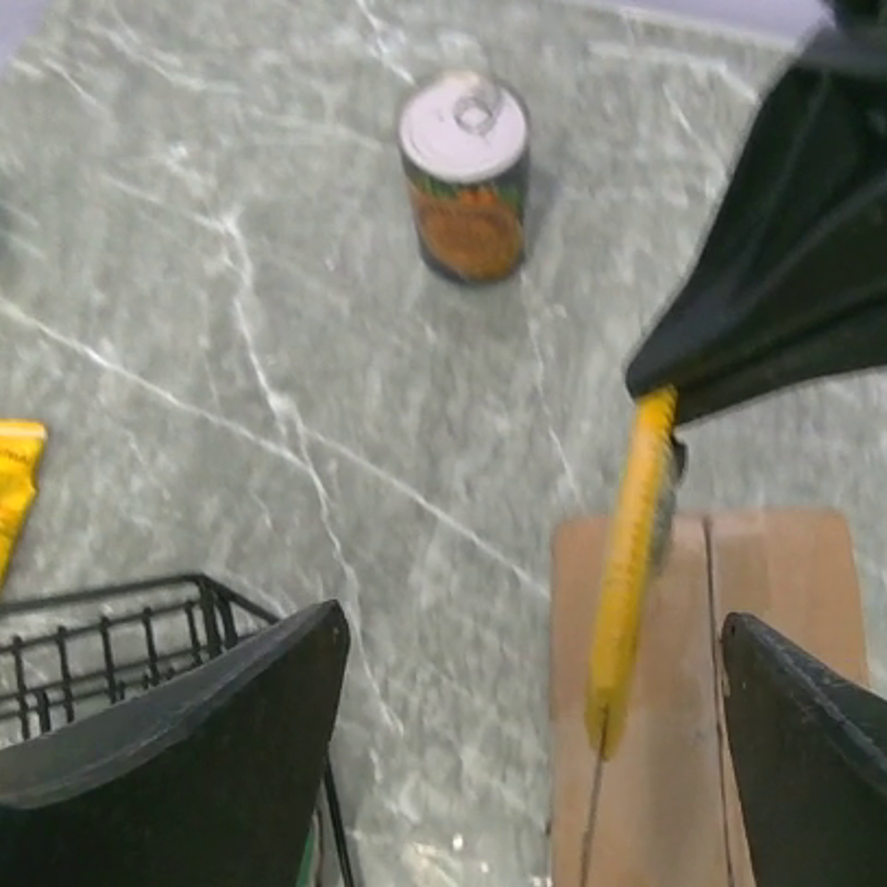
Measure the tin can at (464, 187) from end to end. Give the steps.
Physical span ≈ 11.9 cm
Edge pixels: (464, 73), (464, 282)
Span in pixels = 282 - 73 = 209 px
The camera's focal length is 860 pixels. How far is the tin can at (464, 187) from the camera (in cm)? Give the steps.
Distance = focal length × physical span / span in pixels = 860 × 11.9 / 209 = 49.0 cm
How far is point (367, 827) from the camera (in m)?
0.459
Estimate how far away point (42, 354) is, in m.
0.533
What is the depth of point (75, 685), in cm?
47.3
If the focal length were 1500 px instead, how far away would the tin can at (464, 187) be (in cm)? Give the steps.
Distance = focal length × physical span / span in pixels = 1500 × 11.9 / 209 = 85.4 cm
